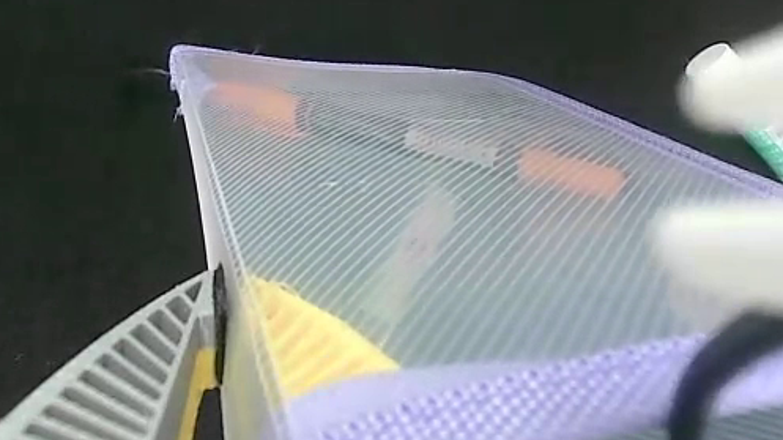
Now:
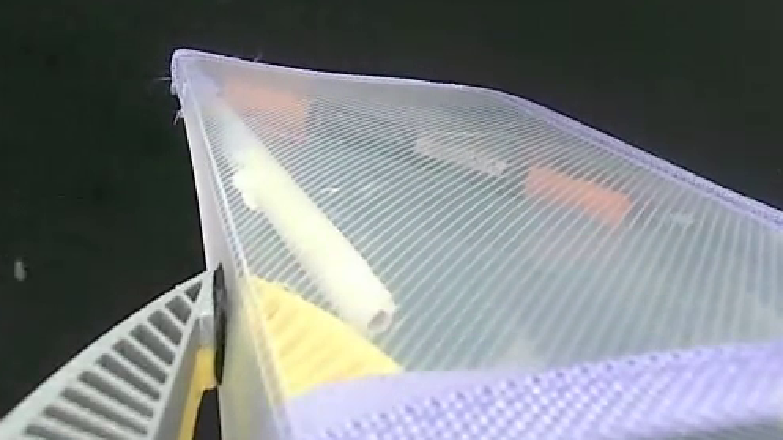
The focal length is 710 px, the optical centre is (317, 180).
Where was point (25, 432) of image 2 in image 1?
on the gripper
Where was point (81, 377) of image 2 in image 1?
on the gripper
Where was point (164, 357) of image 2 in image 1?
on the gripper
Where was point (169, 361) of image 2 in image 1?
on the gripper
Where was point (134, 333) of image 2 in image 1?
on the gripper
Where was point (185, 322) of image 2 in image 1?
on the gripper
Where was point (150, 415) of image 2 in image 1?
on the gripper
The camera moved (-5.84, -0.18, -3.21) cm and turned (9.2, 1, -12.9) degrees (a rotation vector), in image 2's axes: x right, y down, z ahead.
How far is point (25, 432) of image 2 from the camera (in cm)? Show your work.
In image 1: it moves with the camera, so can't triangulate
Estimated depth ≈ 9.2 cm
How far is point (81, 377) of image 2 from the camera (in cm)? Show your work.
In image 1: it moves with the camera, so can't triangulate
Estimated depth ≈ 10.2 cm
